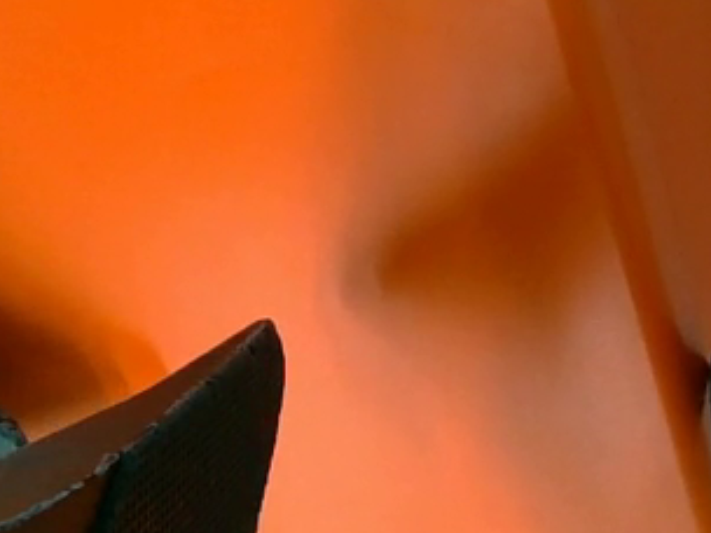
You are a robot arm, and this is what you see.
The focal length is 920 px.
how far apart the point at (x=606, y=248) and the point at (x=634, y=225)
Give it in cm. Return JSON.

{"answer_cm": 0.5}

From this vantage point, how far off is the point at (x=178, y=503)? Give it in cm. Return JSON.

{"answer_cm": 10.9}

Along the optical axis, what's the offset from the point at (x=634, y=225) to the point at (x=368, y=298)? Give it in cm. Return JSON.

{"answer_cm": 3.1}

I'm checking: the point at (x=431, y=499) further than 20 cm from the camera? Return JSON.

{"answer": false}

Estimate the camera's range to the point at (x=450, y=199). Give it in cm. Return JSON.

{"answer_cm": 14.2}

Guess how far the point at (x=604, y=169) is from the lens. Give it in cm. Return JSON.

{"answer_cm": 12.5}

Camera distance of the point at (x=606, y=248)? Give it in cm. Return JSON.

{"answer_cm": 12.9}

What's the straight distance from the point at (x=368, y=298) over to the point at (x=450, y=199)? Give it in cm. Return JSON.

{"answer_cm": 2.6}

